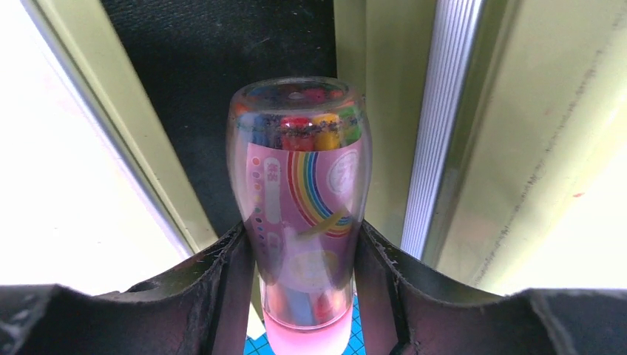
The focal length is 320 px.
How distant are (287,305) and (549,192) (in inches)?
3.86

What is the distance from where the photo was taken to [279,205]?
0.103m

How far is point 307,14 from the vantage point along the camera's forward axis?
18.8 centimetres

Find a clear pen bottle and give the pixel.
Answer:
(303, 170)

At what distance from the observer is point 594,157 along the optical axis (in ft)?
0.244

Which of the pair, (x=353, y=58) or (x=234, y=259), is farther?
(x=353, y=58)

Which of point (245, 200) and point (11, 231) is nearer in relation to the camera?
point (245, 200)

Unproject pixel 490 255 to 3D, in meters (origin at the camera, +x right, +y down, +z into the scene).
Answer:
(0.064, 0.027, 0.114)

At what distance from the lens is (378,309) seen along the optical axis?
9.0 cm

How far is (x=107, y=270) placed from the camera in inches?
8.09

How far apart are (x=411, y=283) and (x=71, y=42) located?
103mm

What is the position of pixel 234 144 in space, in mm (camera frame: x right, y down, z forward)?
(-25, -11, 102)

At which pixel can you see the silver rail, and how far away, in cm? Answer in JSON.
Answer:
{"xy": [436, 126], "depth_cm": 11.1}

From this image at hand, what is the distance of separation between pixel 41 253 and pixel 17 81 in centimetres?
9.5

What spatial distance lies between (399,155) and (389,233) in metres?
0.067

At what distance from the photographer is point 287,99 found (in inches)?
4.01

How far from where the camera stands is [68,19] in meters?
0.077

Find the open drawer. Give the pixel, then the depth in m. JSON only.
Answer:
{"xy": [222, 66], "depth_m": 0.173}

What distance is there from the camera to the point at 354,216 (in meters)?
0.116

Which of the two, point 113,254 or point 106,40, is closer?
point 106,40
